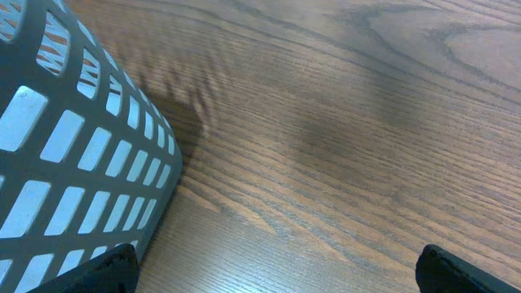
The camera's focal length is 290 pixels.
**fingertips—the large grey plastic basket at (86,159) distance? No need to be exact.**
119 mm

